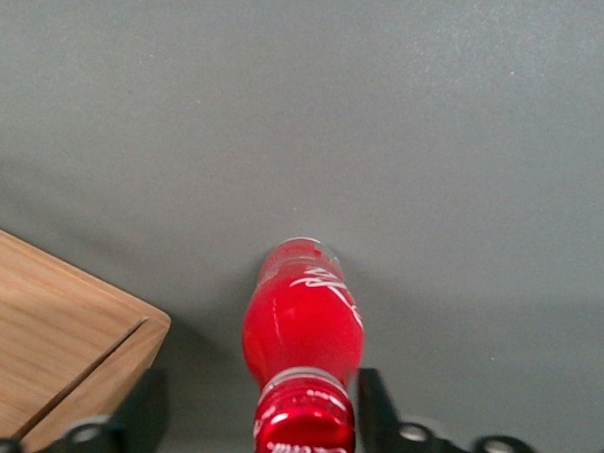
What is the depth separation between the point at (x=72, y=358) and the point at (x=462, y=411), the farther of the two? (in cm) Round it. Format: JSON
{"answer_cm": 11}
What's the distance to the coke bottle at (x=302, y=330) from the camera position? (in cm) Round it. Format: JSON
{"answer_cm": 17}
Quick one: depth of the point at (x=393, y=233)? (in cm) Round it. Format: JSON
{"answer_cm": 30}
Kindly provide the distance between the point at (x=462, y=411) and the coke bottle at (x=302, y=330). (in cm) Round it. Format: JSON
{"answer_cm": 21}
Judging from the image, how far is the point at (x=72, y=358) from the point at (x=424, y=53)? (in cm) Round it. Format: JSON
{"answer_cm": 26}
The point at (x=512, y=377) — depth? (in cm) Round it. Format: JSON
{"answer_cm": 31}
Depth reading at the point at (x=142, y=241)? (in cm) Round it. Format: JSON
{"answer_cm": 29}
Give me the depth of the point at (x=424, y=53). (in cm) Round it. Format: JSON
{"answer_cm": 28}
